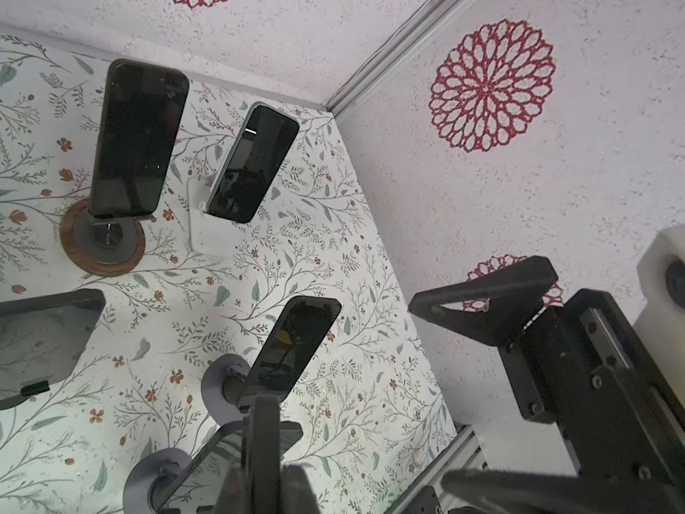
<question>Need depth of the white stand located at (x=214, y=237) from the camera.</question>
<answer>50.8 cm</answer>
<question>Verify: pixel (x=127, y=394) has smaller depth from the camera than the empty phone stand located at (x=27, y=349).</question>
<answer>No</answer>
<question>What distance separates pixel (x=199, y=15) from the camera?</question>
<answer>55.9 cm</answer>
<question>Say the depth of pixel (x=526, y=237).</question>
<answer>75.9 cm</answer>
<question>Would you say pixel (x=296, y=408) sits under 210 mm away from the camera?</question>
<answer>No</answer>
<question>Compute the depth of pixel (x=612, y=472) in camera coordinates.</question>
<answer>19.6 cm</answer>
